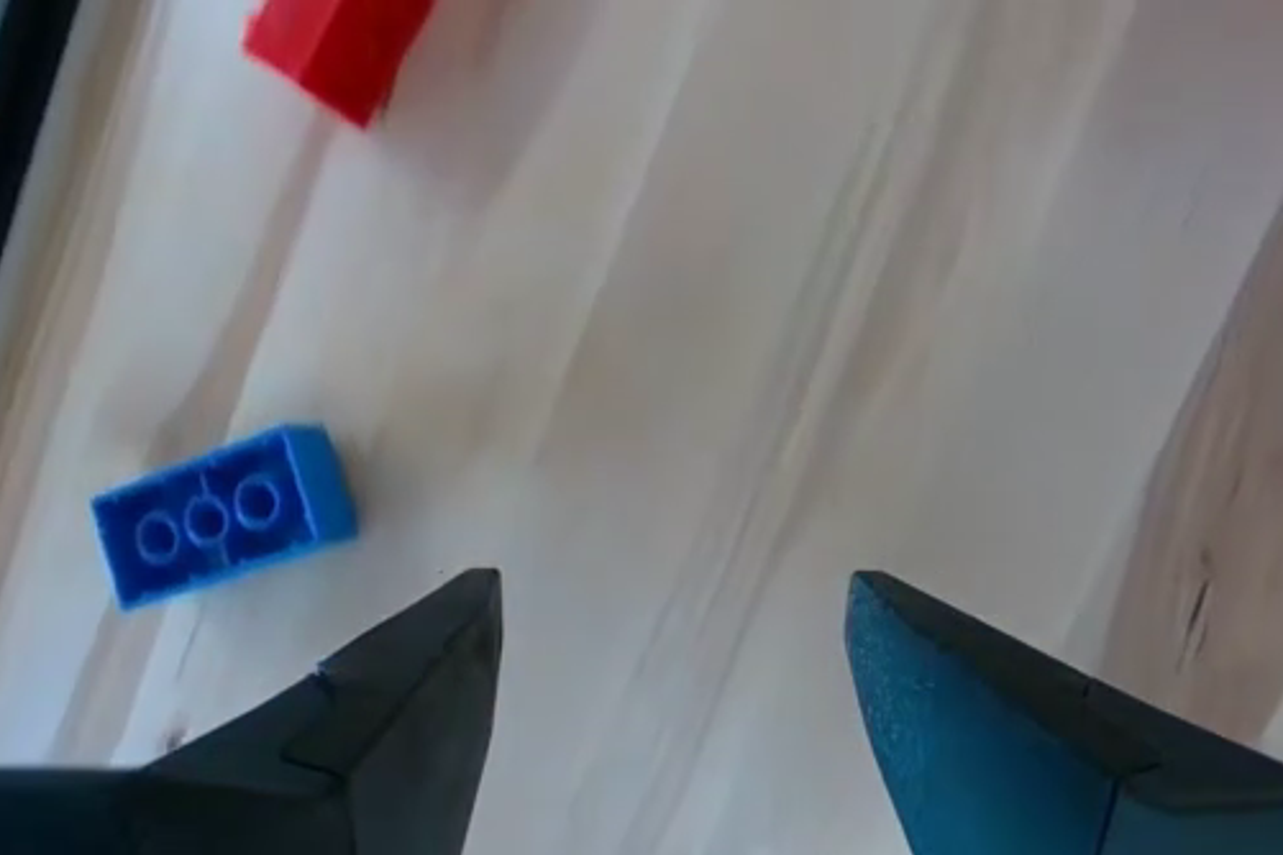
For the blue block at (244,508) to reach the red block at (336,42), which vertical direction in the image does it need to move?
up
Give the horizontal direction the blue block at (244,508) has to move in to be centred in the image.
right
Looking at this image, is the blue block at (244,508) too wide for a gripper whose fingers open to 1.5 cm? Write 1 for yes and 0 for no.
1
